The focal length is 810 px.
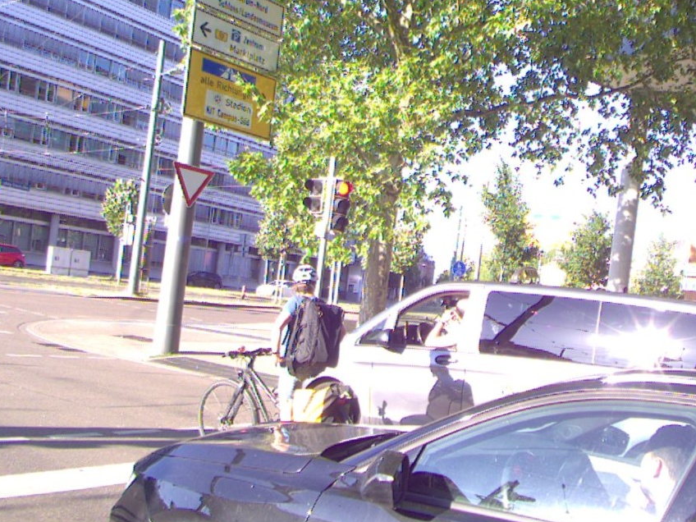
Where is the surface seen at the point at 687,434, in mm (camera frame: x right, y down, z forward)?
(969, 473, 2199)

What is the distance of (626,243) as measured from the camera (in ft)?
97.4

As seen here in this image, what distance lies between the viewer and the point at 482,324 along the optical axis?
7.35 metres

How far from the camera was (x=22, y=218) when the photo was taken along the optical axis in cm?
6633

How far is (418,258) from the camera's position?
169 feet

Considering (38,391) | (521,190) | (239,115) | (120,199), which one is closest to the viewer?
(38,391)

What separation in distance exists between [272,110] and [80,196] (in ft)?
184

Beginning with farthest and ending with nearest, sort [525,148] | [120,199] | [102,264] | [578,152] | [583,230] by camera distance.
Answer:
[102,264] > [120,199] > [583,230] > [525,148] > [578,152]

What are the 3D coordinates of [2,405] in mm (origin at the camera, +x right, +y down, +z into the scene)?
(-3519, 1437, 8664)

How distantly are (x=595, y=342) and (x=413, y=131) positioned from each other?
38.4 ft

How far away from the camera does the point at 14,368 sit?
1152 centimetres

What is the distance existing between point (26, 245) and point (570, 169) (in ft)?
189

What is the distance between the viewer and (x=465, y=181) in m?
15.8

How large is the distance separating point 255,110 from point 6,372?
7027 mm

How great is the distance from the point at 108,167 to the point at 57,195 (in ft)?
16.9

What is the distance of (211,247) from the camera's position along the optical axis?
81.8 metres

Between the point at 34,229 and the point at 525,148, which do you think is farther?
the point at 34,229

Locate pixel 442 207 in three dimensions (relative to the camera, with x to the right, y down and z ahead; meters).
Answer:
(1.99, -1.05, 16.62)

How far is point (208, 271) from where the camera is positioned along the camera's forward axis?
81246mm

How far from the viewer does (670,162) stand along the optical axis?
21.9m

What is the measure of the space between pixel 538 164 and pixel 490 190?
18.0 m

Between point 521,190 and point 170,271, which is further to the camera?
point 170,271

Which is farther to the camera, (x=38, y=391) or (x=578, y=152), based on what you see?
(x=578, y=152)
